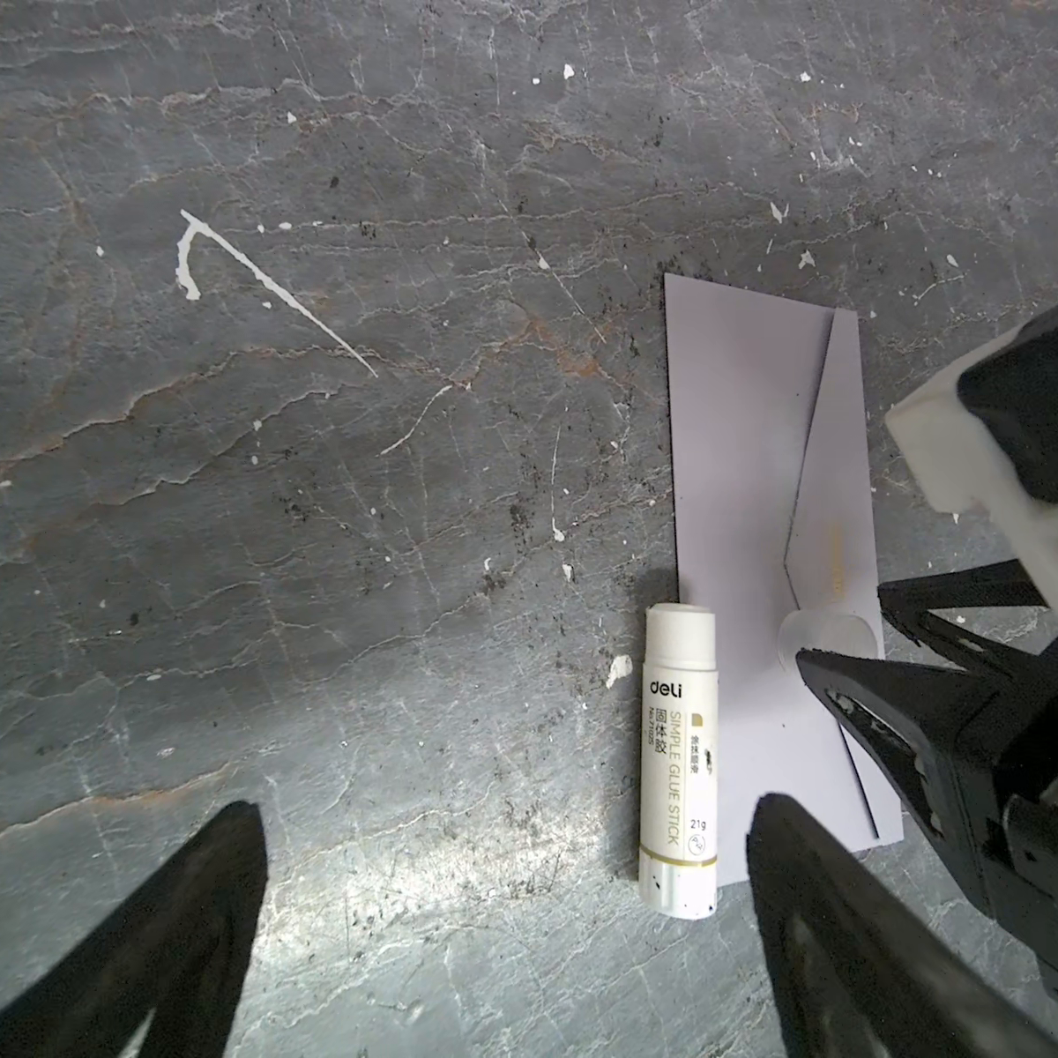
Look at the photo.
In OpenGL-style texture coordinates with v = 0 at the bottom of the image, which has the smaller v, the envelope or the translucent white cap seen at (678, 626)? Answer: the translucent white cap
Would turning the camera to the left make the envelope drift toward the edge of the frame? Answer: yes
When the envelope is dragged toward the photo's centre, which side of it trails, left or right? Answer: right
